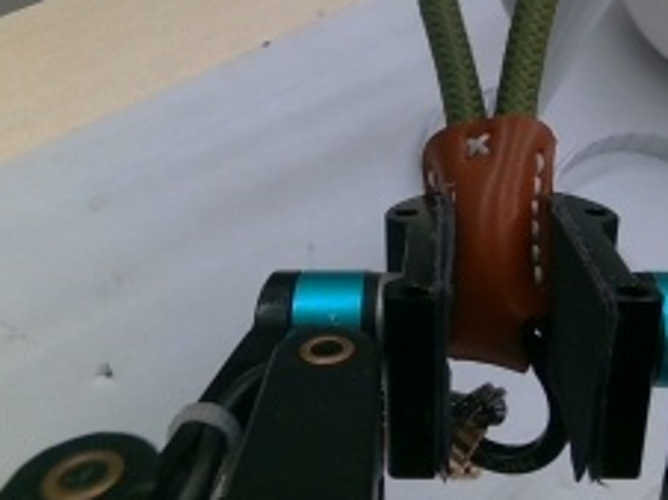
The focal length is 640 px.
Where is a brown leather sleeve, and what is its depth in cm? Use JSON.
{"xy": [489, 155], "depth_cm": 10.1}
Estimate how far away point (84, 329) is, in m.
0.224
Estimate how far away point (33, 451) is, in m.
0.207
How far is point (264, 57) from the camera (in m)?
0.278
